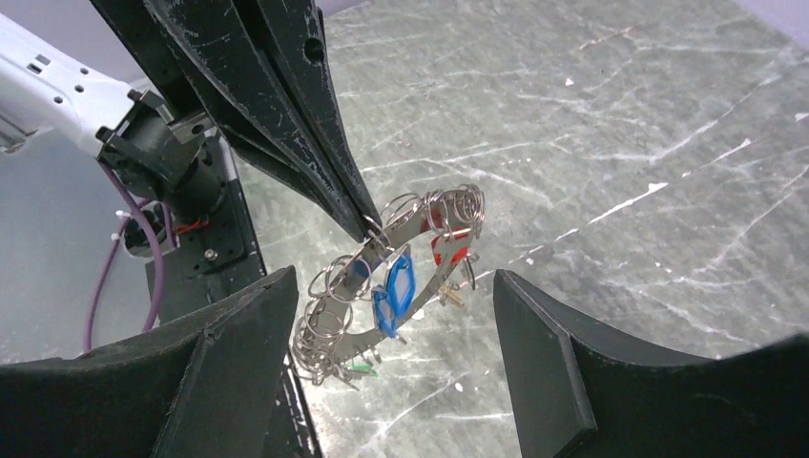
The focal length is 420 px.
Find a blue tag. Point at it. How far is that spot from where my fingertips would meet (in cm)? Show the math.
Where the fingertips would meet: pixel (395, 279), depth ≈ 14.9 cm
Blue tag: pixel (394, 298), depth ≈ 20.2 cm
Forward = object depth - fingertip depth = 20.2 - 14.9 = 5.3 cm
Right of the fingertips ≈ -0.3 cm
Down from the fingertips ≈ 1.6 cm
Total distance = √(forward² + right² + down²) = √(5.3² + (-0.3)² + 1.6²) = 5.5 cm
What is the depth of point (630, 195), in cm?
44.2
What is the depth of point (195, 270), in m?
0.456
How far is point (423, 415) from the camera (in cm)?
36.5
